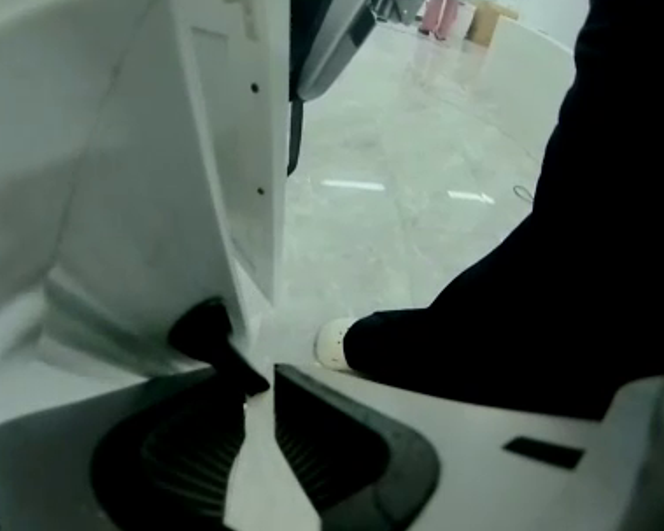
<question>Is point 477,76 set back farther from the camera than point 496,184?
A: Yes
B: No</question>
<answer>A</answer>
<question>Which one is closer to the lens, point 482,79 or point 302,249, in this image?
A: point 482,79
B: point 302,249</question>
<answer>B</answer>
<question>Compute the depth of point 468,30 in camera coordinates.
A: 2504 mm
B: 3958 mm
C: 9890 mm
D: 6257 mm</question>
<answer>A</answer>
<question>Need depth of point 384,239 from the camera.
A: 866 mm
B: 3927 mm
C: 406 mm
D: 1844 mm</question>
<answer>A</answer>
